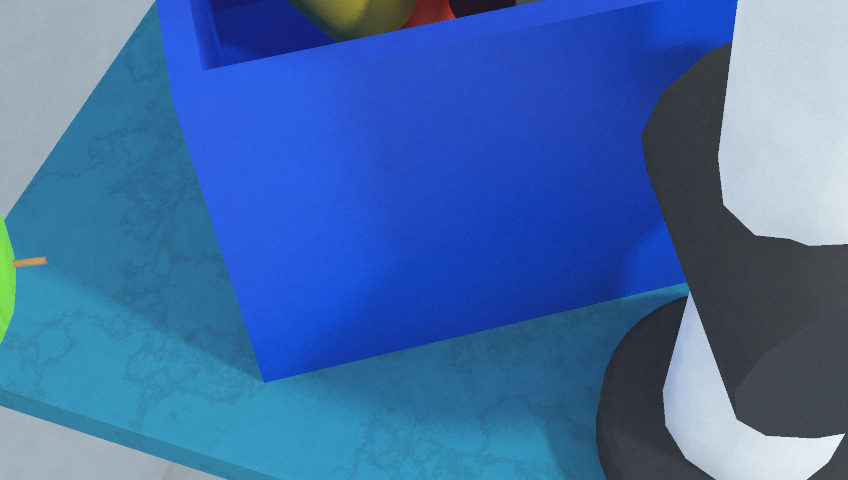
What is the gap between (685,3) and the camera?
45.5 cm

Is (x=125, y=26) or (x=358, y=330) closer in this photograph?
(x=358, y=330)

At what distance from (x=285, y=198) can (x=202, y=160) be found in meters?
0.04

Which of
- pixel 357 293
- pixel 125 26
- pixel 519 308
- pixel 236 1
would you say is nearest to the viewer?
pixel 357 293

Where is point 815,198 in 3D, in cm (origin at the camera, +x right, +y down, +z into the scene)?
(12.0, -1.3, 35.2)

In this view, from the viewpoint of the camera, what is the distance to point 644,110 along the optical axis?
502mm

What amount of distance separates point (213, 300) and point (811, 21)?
413mm

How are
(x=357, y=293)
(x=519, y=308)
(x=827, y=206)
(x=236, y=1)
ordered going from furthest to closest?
(x=236, y=1)
(x=519, y=308)
(x=357, y=293)
(x=827, y=206)

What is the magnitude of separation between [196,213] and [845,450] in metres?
0.38

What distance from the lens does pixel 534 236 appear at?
560 millimetres

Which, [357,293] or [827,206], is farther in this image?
[357,293]

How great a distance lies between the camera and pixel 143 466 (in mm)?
1500

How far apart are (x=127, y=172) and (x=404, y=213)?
0.813ft

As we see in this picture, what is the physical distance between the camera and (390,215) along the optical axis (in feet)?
1.70

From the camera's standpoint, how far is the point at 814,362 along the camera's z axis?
384 millimetres

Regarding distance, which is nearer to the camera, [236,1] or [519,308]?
[519,308]

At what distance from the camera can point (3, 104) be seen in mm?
1016

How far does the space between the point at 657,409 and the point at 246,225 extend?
0.707 feet

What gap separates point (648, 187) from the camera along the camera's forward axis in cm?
55.1

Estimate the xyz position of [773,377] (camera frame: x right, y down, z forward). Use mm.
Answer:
(119, 47, 388)

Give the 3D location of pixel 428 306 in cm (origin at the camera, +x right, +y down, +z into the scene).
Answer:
(0.2, 3.4, 58.7)

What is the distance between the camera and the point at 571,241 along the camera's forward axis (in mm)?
572

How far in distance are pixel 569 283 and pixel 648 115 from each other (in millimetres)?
127
